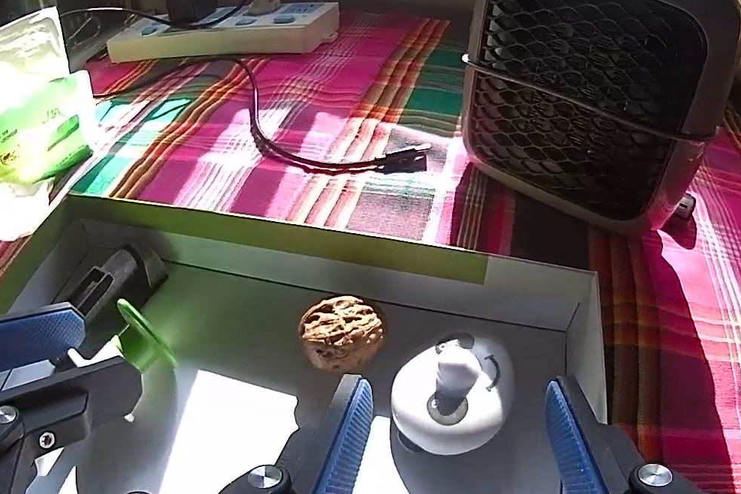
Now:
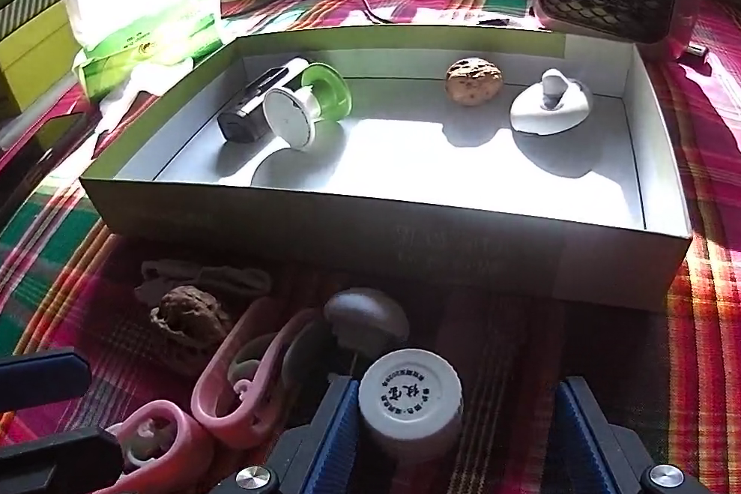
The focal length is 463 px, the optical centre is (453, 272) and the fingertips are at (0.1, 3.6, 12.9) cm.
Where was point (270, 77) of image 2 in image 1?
[92, 285]
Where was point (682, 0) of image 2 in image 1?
[677, 166]
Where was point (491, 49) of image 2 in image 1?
[378, 264]
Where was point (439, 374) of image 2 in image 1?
out of view
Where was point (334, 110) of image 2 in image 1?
[161, 354]
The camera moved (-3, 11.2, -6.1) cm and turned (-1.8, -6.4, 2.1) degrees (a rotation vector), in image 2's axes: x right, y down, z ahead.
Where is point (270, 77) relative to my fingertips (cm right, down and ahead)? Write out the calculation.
Match in image 1: (92, 285)
Lens distortion: too large to triangulate
Depth ≈ 22.0 cm
Right of the camera ≈ -9.9 cm
Down from the camera ≈ -10.5 cm
From the fingertips = (right, down, depth) - fingertips = (-9.9, -10.5, 22.0) - (0.1, 3.6, 12.9) = (-10.0, -14.1, 9.1) cm
Between the fingers? no
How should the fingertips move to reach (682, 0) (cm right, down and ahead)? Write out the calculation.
Match in image 1: (677, 166)
Lens distortion: too large to triangulate
Depth ≈ 21.8 cm
Right of the camera ≈ 13.9 cm
Down from the camera ≈ -16.4 cm
From the fingertips = (right, down, depth) - fingertips = (13.9, -16.4, 21.8) - (0.1, 3.6, 12.9) = (13.8, -20.0, 8.9) cm
Between the fingers? no
